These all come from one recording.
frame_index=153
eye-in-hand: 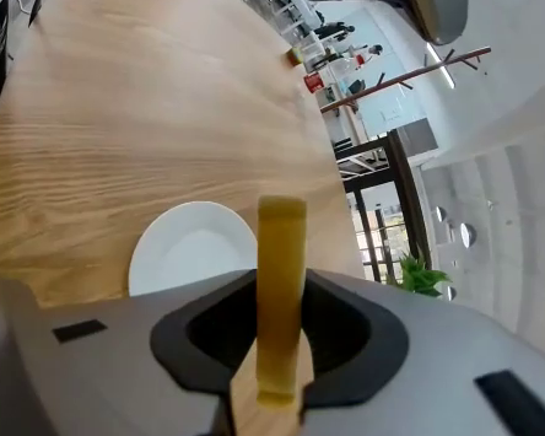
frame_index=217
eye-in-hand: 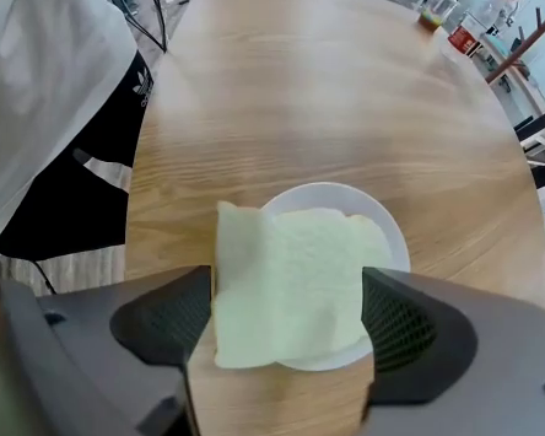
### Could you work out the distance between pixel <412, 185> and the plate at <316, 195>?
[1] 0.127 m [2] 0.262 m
[1]

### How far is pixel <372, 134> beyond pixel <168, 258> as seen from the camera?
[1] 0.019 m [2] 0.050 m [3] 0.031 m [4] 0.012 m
[3]

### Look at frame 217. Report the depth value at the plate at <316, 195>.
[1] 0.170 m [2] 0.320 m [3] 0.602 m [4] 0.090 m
[1]

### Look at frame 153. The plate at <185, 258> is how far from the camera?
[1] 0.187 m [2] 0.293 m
[1]

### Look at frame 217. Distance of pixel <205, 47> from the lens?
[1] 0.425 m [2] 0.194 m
[2]

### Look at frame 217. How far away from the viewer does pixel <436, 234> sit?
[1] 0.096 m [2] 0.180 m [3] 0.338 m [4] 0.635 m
[2]

